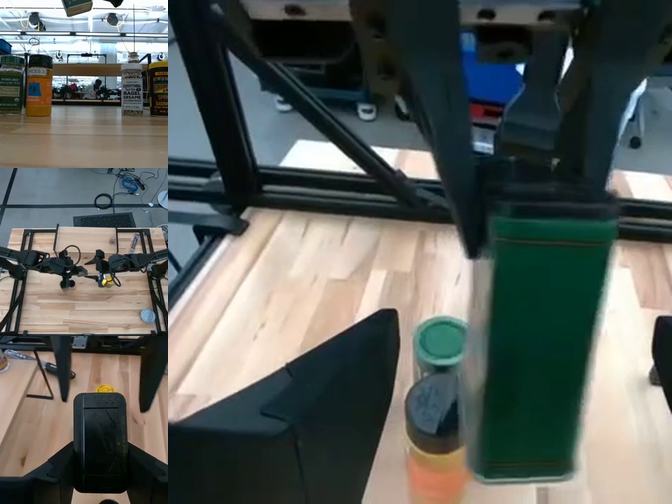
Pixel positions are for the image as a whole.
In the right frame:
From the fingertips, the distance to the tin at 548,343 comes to 5 mm.
